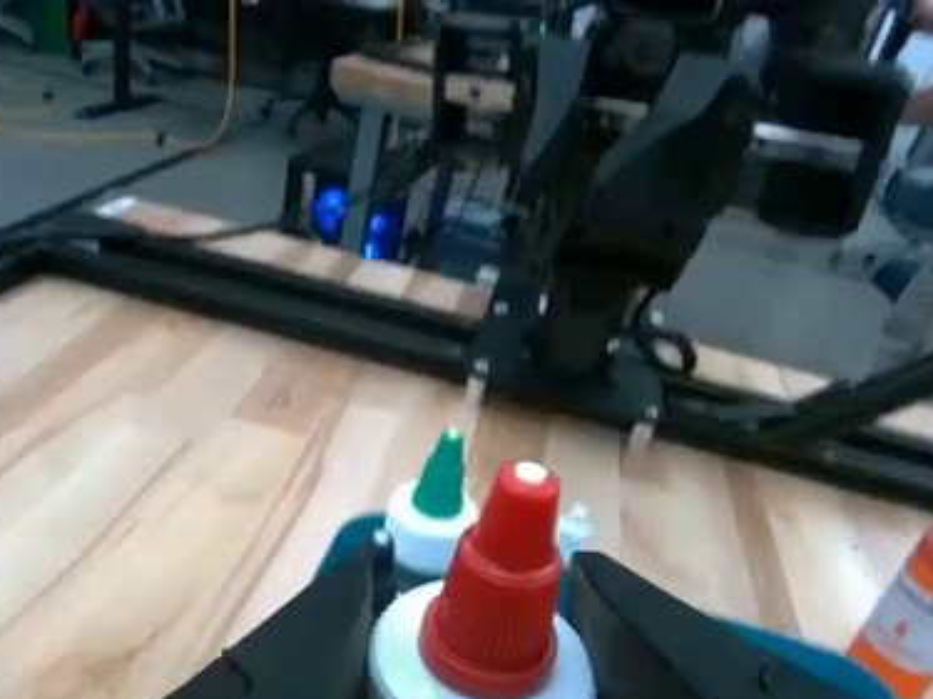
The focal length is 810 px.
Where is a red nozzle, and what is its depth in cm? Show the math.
Location: (491, 610)
Edge pixels: (449, 576), (558, 585)
Apparent size = √((558 − 449)² + (585 − 576)²) = 109 px
Real size ≈ 1.1 cm
Depth = focal length × real size / apparent size = 810 × 1.1 / 109 = 8.2 cm
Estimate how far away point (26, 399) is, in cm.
42.2
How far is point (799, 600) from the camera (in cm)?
40.4
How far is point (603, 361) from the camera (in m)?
0.513
